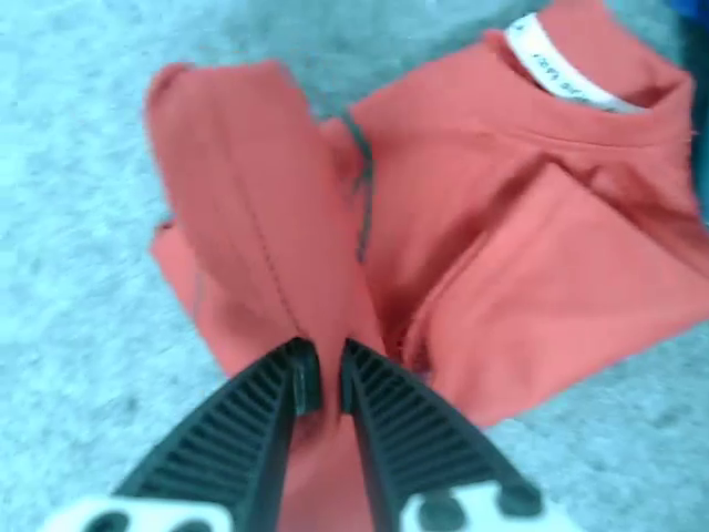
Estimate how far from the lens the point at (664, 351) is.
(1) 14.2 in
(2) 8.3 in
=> (2) 8.3 in
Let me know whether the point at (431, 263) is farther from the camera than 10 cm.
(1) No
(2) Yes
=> (2) Yes
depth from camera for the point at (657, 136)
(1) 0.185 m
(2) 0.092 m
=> (1) 0.185 m
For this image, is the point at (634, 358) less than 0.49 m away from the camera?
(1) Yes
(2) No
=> (1) Yes
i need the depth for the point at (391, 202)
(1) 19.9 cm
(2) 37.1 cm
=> (1) 19.9 cm
